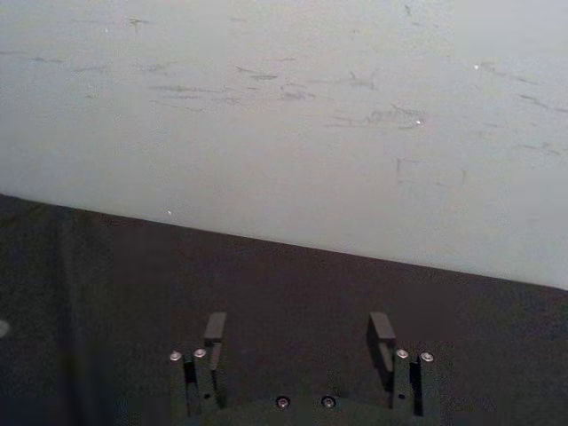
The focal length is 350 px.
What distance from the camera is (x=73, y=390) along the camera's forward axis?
230 mm

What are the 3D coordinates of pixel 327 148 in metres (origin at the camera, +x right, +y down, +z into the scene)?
(0.046, -0.065, 0.351)

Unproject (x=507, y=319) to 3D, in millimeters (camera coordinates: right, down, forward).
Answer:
(206, 97, 316)

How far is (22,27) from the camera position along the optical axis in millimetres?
357

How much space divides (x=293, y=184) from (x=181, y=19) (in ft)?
0.627

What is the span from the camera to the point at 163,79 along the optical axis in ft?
1.159

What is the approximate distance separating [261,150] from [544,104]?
0.257 m

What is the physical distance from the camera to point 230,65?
0.334m

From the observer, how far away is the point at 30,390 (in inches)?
8.96

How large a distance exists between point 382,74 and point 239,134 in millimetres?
150

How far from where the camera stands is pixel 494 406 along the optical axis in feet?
0.802

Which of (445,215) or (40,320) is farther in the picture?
(445,215)

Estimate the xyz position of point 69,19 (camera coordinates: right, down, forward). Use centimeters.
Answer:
(-21.1, -19.3, 34.4)

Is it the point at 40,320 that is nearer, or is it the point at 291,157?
the point at 40,320

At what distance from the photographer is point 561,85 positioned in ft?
0.944

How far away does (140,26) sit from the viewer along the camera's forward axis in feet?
1.096

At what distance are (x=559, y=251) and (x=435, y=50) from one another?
0.240m

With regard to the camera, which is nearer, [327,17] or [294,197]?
[327,17]

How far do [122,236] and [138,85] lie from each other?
164mm

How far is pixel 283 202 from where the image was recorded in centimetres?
38.8

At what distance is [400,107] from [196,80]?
0.199 meters
